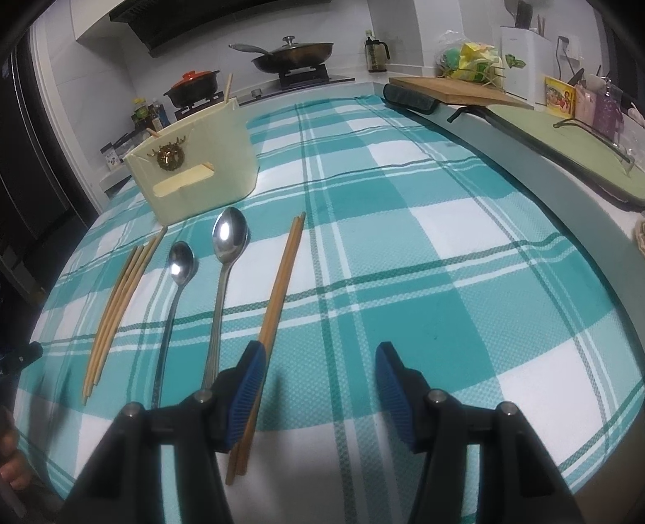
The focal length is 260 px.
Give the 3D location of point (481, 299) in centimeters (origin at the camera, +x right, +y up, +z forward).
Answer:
(11.3, -2.5, 15.4)

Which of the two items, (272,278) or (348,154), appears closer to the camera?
(272,278)

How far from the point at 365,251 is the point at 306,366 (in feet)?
0.344

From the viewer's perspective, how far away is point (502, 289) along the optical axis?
155mm

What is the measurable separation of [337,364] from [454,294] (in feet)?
0.310

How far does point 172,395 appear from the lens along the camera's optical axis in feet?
0.469

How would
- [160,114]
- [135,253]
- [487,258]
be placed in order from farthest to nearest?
[160,114] → [135,253] → [487,258]

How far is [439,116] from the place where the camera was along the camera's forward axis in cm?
35.6

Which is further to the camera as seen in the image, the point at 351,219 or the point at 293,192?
the point at 293,192

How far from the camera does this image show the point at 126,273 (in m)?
0.263

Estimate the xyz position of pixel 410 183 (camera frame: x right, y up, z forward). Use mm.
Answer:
(100, 91, 270)

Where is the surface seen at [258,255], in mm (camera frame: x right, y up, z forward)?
(-59, 6, 231)

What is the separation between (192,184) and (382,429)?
1.065 ft

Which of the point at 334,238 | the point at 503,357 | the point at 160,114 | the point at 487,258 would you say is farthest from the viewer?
the point at 160,114

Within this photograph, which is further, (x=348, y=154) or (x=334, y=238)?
(x=348, y=154)

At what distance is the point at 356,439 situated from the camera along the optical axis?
11.1cm

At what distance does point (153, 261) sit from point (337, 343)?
249mm

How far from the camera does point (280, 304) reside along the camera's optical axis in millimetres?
186

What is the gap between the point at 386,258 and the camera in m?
0.197

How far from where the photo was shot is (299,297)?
0.188 meters

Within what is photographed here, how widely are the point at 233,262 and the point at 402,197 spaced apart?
182mm

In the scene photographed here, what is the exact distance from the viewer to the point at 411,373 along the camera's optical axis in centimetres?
8.5

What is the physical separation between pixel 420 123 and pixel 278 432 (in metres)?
0.543
